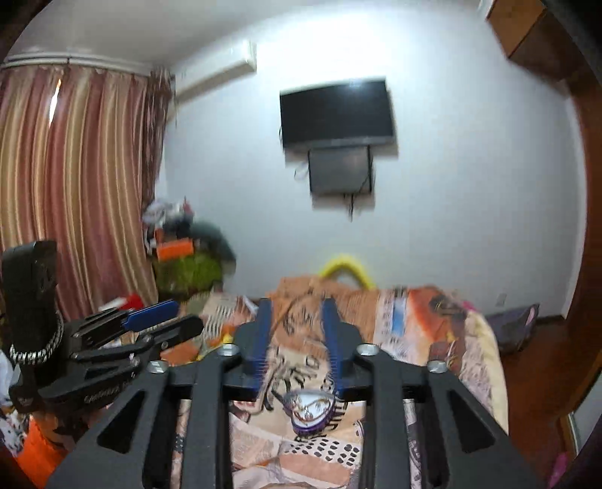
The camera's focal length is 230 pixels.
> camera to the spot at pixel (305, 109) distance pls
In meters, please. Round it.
~1.3 m
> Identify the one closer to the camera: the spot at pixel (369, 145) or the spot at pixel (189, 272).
The spot at pixel (369, 145)
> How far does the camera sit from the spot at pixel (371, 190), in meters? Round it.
~1.4 m
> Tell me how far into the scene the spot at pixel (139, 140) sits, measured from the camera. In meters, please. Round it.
~1.6 m
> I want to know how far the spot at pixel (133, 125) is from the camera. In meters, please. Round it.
~1.5 m
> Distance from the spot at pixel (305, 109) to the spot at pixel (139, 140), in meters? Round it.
~1.5 m
